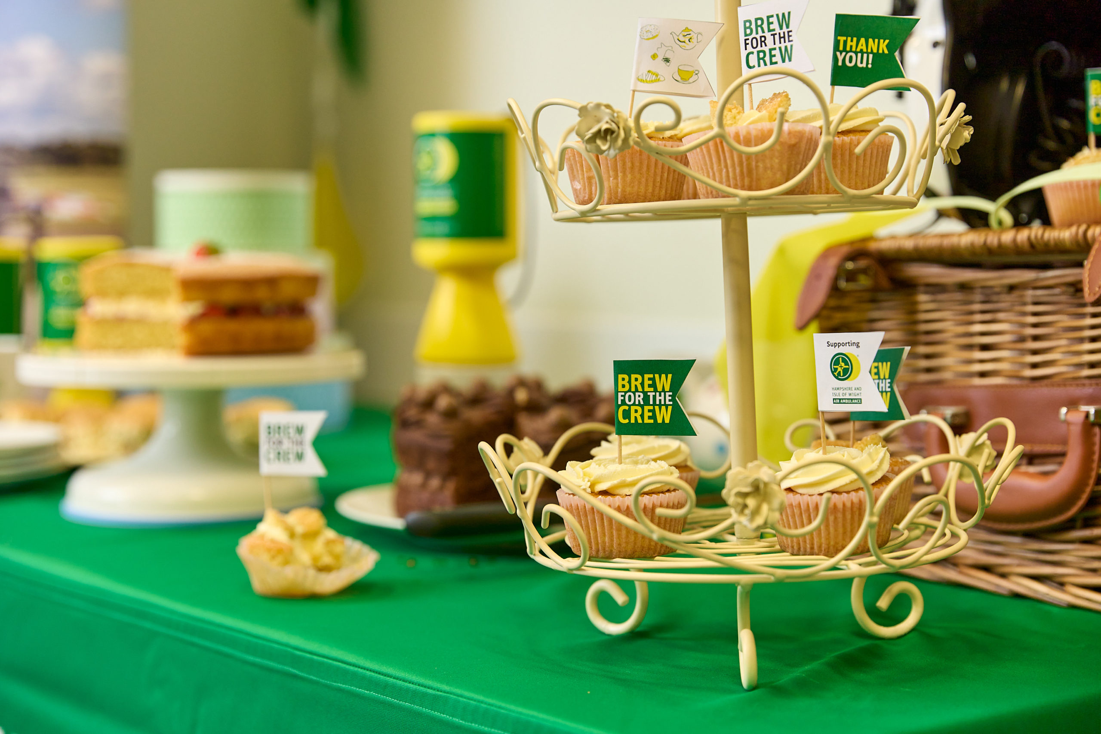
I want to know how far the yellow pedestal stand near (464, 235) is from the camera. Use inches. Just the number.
65.1
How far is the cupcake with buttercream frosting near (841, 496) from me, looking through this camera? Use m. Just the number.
0.938
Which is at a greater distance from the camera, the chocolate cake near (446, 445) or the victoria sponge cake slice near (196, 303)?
victoria sponge cake slice
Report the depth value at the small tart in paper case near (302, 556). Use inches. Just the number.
43.6
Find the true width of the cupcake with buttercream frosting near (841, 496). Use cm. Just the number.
6.1
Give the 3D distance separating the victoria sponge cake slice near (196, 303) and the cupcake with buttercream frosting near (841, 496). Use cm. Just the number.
68.7
